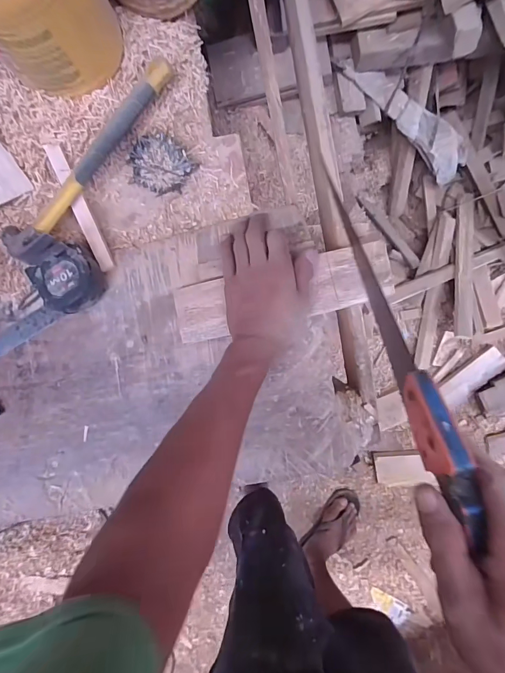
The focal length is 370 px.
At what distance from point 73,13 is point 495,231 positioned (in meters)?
1.099

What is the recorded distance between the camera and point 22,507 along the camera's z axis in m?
0.524

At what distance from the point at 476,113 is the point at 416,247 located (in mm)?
357

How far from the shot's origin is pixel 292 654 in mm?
511

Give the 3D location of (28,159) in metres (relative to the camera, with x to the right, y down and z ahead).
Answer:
(-0.316, -0.249, 0.519)

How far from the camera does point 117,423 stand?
510 mm

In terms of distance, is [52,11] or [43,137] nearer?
[52,11]

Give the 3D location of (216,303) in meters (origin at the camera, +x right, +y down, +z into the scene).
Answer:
(-0.046, -0.042, 0.473)

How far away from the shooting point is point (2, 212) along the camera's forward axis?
0.531 m

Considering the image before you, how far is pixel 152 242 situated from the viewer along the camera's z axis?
1.710ft

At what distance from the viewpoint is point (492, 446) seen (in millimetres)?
1091

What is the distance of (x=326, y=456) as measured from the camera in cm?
49.7

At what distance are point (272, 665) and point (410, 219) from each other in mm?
1087

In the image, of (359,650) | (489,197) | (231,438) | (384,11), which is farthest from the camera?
(489,197)

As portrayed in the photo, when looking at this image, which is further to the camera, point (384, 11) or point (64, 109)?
point (384, 11)

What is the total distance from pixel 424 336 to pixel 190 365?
0.794m

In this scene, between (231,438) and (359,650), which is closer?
(231,438)

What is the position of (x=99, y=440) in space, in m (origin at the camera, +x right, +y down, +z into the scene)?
(-0.209, 0.142, 0.500)

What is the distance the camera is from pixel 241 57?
2.673 ft

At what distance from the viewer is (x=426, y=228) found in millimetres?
1085

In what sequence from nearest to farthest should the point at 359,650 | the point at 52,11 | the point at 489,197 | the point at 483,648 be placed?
the point at 483,648
the point at 52,11
the point at 359,650
the point at 489,197

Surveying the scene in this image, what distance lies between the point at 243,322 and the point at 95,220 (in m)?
0.282

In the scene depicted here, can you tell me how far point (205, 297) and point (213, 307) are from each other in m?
0.018
